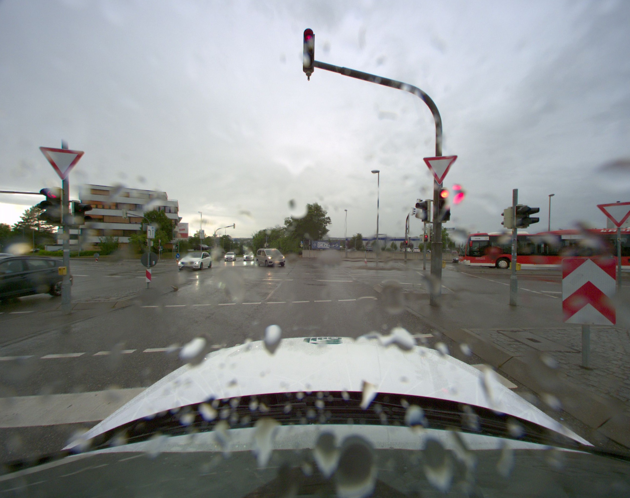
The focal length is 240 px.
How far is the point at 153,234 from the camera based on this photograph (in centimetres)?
2882

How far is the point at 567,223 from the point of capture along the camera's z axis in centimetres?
772

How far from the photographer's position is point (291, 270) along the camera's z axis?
1812 cm

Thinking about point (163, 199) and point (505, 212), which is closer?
point (505, 212)

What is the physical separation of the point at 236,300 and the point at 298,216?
4666cm

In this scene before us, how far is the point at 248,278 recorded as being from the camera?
13185mm

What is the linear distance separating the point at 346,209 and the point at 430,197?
32607 mm

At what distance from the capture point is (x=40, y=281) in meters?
8.06

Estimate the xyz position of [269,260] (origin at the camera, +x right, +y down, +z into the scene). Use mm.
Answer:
(-4784, 1199, 22666)

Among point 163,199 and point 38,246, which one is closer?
point 163,199

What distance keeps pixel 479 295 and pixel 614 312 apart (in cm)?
295

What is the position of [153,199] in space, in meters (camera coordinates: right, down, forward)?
(-42.13, -12.12, 59.86)

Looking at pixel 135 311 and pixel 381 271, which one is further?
pixel 381 271

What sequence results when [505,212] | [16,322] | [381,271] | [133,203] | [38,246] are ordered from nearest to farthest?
1. [16,322]
2. [505,212]
3. [381,271]
4. [133,203]
5. [38,246]

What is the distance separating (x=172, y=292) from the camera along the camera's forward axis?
9225 mm

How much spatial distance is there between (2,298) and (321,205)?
45895mm

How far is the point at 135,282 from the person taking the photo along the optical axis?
855cm

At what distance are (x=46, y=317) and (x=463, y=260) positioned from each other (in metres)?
24.2

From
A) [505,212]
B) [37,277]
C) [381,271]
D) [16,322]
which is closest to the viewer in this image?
[16,322]

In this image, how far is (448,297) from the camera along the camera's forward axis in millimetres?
7438

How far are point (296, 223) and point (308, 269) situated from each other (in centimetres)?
3377

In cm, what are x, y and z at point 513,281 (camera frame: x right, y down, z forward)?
(248, 43, 301)

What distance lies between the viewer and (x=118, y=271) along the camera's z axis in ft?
27.5
